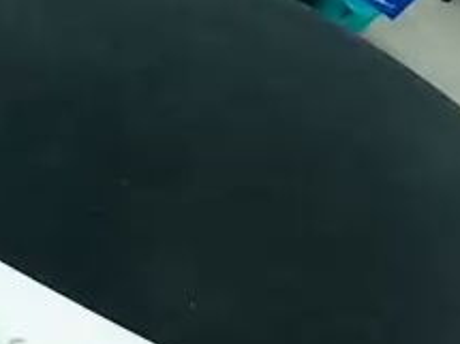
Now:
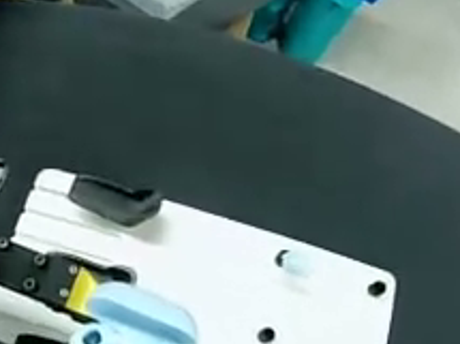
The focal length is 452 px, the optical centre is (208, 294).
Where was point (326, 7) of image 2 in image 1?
[338, 12]
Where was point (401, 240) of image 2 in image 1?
[317, 314]
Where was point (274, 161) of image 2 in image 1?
[54, 94]
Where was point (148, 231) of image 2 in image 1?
out of view
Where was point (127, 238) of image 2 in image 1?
out of view
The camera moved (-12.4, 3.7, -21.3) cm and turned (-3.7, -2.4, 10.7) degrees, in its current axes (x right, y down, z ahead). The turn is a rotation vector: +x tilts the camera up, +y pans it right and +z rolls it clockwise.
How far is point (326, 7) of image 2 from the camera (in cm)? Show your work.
In image 1: (338, 12)
Lens distortion: too large to triangulate
Depth ≈ 104.7 cm
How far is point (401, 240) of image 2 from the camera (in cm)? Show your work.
In image 1: (317, 314)
Lens distortion: too large to triangulate
Depth ≈ 36.9 cm
